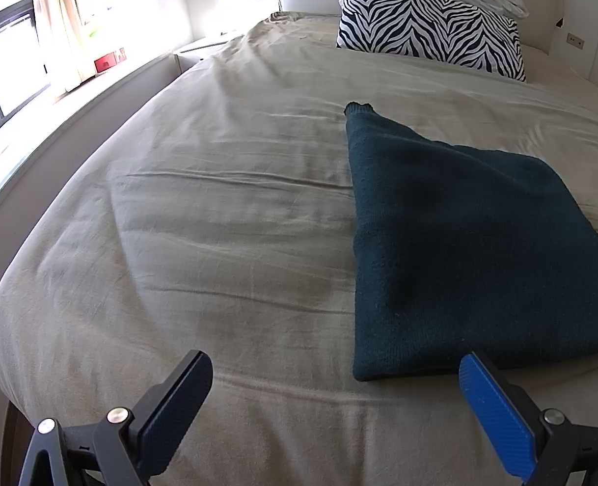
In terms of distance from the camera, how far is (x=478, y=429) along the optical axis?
13.6cm

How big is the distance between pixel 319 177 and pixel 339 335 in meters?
0.174

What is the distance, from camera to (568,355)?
131 mm

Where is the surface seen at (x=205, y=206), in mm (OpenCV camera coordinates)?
(-95, -37, 293)

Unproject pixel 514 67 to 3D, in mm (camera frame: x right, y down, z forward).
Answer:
(630, -560, 627)

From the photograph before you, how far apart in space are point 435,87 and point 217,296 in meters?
0.547

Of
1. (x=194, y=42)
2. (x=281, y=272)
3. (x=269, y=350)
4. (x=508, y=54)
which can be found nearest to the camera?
(x=269, y=350)

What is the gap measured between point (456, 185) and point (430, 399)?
0.563 ft

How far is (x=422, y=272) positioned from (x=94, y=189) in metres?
0.424

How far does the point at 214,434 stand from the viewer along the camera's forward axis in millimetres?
157

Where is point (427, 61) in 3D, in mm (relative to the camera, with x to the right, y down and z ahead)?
(328, -502, 656)

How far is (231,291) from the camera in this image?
8.92 inches

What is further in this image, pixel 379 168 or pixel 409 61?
pixel 409 61

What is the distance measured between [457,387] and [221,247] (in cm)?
21.5

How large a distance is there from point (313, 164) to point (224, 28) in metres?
2.062

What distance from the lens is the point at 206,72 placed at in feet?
2.128

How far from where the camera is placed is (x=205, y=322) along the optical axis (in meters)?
0.211

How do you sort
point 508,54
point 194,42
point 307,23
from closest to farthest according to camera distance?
point 508,54, point 307,23, point 194,42

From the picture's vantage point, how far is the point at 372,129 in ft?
0.925

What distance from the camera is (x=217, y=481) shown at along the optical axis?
136 mm

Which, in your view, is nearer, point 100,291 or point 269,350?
point 269,350

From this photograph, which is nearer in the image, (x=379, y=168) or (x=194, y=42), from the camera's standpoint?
(x=379, y=168)

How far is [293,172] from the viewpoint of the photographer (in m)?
0.318
